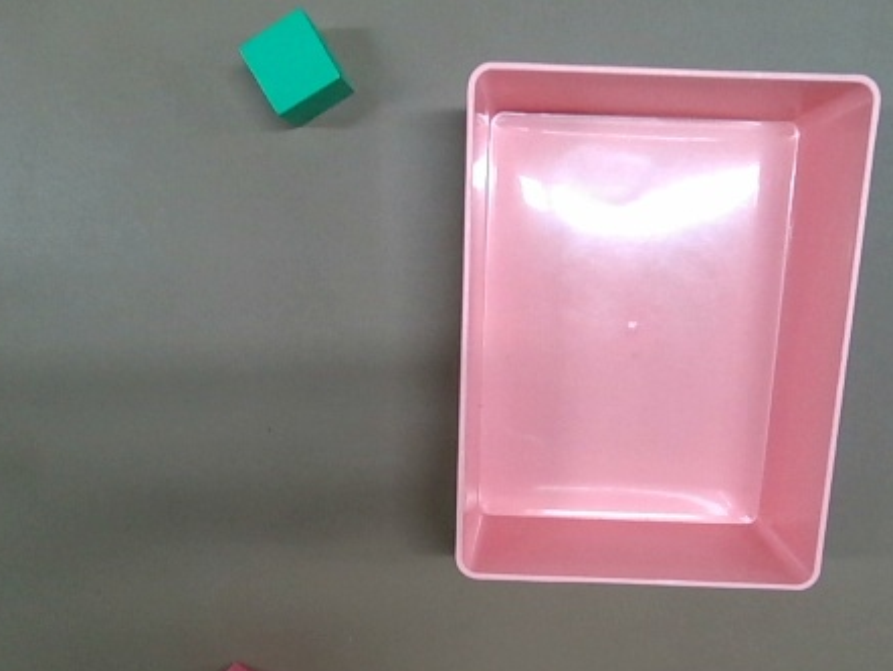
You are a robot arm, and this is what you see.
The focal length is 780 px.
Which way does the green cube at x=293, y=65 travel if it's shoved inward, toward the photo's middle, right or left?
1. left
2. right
2
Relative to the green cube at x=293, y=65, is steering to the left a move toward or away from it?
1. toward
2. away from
1
